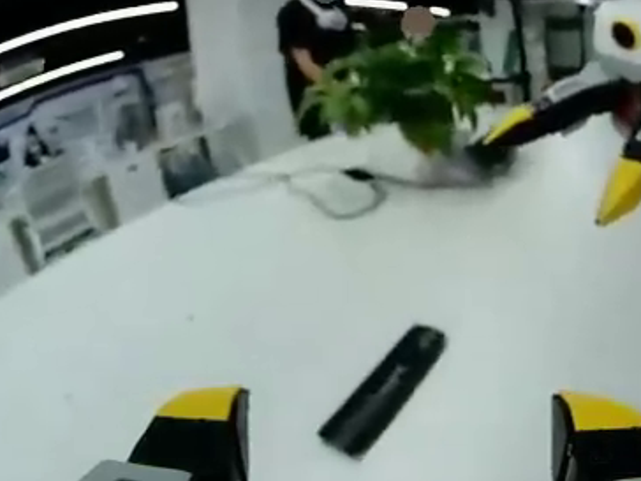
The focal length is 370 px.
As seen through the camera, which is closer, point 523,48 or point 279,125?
point 523,48

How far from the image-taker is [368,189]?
0.762 m

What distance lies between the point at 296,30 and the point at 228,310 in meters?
1.329

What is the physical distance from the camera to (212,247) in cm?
65.5

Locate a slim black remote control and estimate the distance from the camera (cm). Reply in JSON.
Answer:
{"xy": [384, 390], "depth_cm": 29.0}

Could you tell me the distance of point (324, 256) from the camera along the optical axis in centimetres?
54.5

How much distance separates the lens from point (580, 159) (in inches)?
27.10

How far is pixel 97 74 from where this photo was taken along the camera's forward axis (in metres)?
3.061

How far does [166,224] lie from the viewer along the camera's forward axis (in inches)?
32.90

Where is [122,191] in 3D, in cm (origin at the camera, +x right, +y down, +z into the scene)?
(-150.2, -32.4, 249.0)

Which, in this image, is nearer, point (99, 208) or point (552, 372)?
point (552, 372)

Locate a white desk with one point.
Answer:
(87, 335)

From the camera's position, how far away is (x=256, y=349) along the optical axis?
1.266ft

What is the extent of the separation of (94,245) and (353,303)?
2.396ft

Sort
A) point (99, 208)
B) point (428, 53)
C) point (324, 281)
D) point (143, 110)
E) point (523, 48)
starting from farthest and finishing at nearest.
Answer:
point (143, 110) → point (99, 208) → point (523, 48) → point (428, 53) → point (324, 281)

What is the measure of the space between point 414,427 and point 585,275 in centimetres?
27.2

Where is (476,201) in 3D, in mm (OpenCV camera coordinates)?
(269, -66, 604)

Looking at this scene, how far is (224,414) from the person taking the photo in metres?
0.095

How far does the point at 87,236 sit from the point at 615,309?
2.802 metres
